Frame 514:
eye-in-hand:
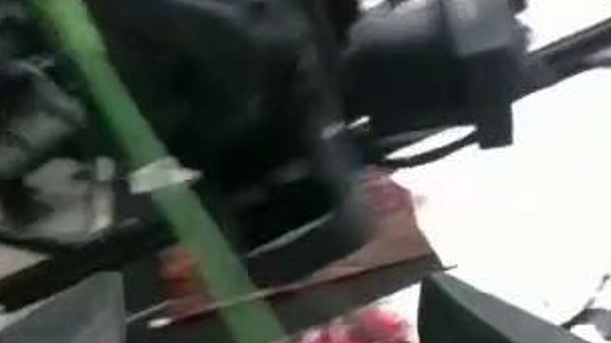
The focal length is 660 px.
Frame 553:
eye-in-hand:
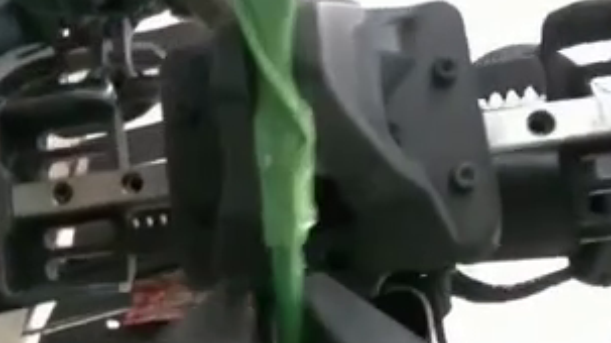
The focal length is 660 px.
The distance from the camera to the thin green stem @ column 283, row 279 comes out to 0.094 m.
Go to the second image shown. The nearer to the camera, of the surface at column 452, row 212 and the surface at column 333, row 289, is the surface at column 333, row 289.
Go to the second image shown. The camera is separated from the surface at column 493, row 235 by 0.138 m.
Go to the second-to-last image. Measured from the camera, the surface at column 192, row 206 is 0.211 m away.
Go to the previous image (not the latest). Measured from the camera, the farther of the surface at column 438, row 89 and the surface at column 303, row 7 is the surface at column 438, row 89.
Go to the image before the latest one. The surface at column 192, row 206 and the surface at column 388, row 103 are 0.091 m apart.
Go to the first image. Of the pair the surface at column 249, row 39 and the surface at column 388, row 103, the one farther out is the surface at column 388, row 103.
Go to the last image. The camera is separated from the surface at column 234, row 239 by 0.122 m.
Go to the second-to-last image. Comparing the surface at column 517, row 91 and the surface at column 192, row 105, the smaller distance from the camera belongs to the surface at column 192, row 105.
